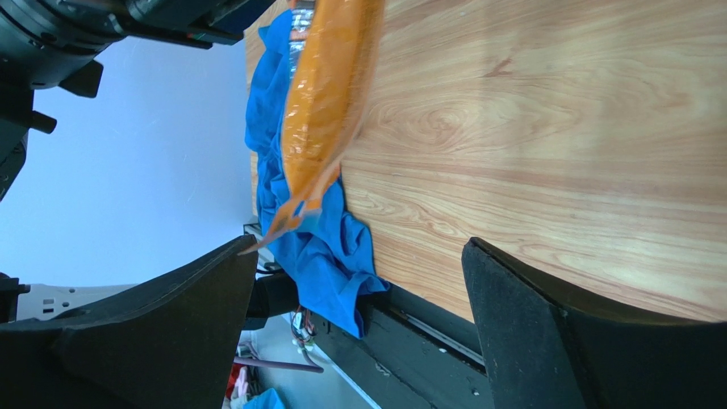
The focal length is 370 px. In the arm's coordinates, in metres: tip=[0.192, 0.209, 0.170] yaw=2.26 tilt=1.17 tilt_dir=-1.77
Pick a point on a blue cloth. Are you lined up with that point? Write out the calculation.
Blue cloth: at (324, 253)
Where the gripper would land, going straight down: (563, 215)
Offset right in the picture ~ -0.308 m
Offset up in the picture ~ -0.080 m
Picture right, in the arm's axes = (cos(yaw), sin(yaw)) = (cos(2.26), sin(2.26)) = (-0.636, 0.772)
Picture up, in the arm's axes = (-sin(yaw), cos(yaw)) = (-0.772, -0.636)
Move = offset right * picture right + offset up * picture up = -0.308 * (-0.636, 0.772) + (-0.080) * (-0.772, -0.636) = (0.258, -0.187) m
Target = tip + move = (0.192, 0.209) + (0.258, -0.187) = (0.450, 0.022) m
Length of the move = sqrt(0.258**2 + (-0.187)**2) = 0.319 m
Lined up (within 0.02 m)? 0.319 >= 0.02, so no
